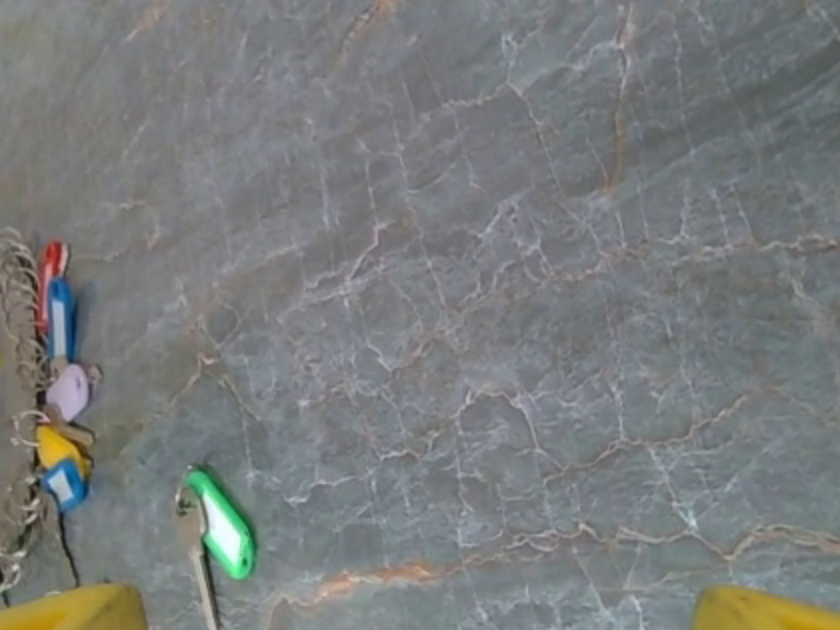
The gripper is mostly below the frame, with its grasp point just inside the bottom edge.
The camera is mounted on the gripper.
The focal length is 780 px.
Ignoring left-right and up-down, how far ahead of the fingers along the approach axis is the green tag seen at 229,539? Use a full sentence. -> The forward distance from the fingertips along the gripper's pointing direction to the green tag seen at 229,539 is 14.4 centimeters.
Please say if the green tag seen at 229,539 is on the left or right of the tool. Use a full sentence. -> With the gripper as reference, the green tag seen at 229,539 sits to the left.
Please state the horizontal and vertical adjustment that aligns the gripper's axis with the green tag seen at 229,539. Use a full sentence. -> To center the green tag seen at 229,539 on the tool axis, the gripper moves 6.6 centimeters left and 11.3 centimeters down.
